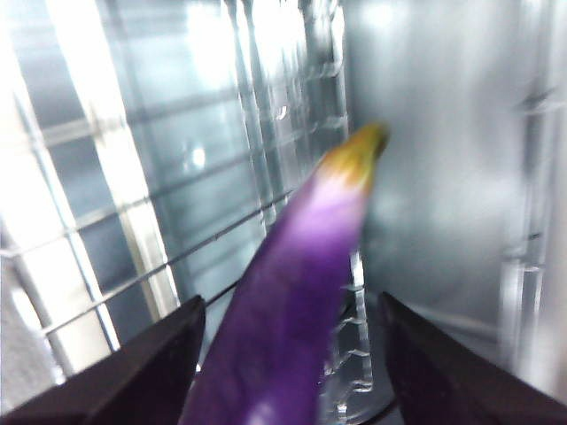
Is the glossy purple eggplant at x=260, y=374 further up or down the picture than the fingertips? down
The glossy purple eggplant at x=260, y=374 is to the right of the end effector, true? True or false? false
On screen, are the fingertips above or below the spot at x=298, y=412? above
